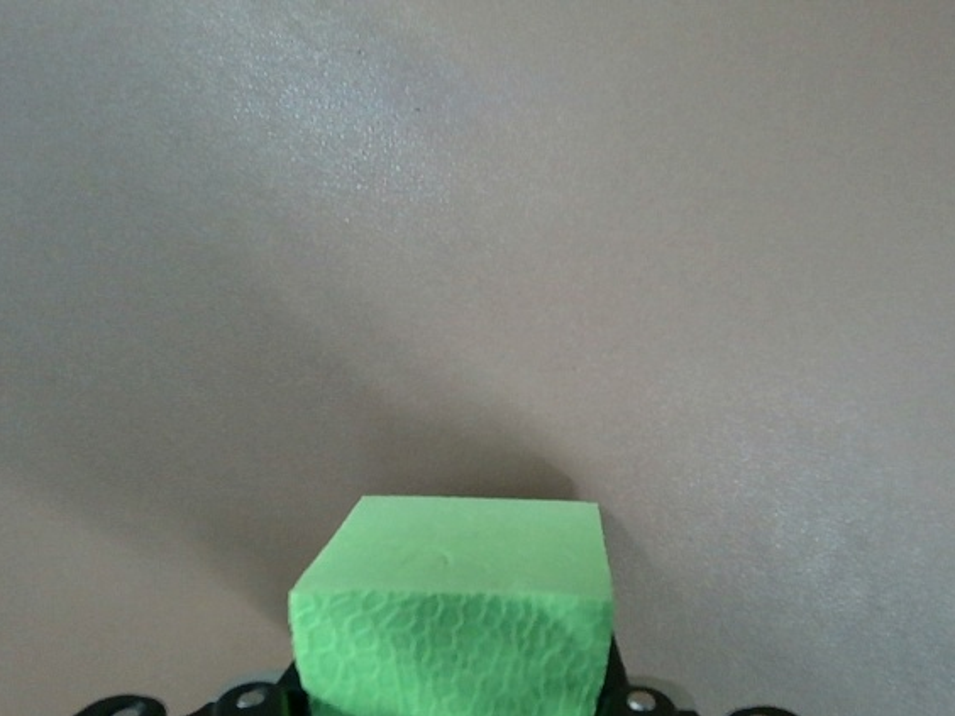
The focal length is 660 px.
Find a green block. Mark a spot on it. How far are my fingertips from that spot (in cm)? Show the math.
Where the fingertips would meet: at (468, 661), depth ≈ 16.4 cm
Green block: at (454, 616), depth ≈ 11.2 cm
Ahead = object depth − fingertip depth = 11.2 − 16.4 = -5.2 cm
Right of the fingertips ≈ 0.1 cm
Down from the fingertips ≈ -2.8 cm
Straight-line distance = √(ahead² + right² + down²) = √((-5.2)² + 0.1² + (-2.8)²) = 5.9 cm
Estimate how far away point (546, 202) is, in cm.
16.5
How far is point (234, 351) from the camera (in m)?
0.173
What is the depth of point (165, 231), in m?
0.170
